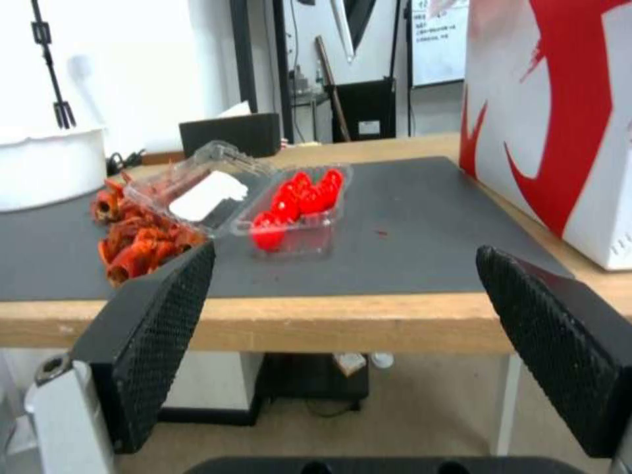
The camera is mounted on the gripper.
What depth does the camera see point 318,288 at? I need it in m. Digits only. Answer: 0.260
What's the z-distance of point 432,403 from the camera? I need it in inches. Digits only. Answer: 45.5
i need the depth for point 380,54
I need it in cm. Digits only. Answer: 262.4
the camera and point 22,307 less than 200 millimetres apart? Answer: no
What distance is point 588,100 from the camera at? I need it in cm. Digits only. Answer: 23.1
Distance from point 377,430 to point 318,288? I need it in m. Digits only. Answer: 0.978
